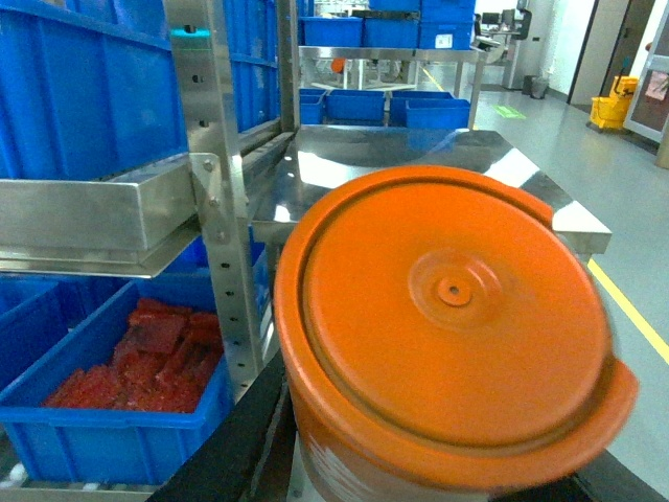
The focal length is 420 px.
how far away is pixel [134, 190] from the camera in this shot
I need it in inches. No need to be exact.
16 inches
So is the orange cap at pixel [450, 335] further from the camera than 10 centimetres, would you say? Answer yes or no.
No
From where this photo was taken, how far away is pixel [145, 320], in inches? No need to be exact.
40 inches
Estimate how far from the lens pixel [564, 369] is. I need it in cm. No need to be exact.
6 centimetres
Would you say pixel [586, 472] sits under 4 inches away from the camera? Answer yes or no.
Yes
